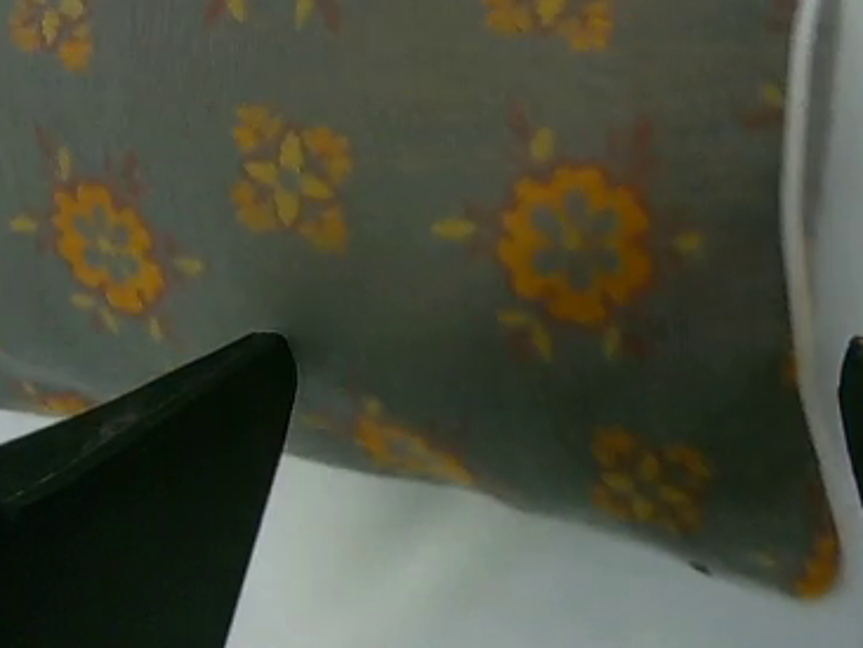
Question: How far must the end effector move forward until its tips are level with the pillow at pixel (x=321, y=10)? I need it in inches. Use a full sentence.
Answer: The fingertips would come level with the pillow at pixel (x=321, y=10) after a forward move of 1.1 in.

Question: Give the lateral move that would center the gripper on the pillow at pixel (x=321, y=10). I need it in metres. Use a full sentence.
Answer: The lateral move that lines the hand up with the pillow at pixel (x=321, y=10) is 0.030 m to the left.

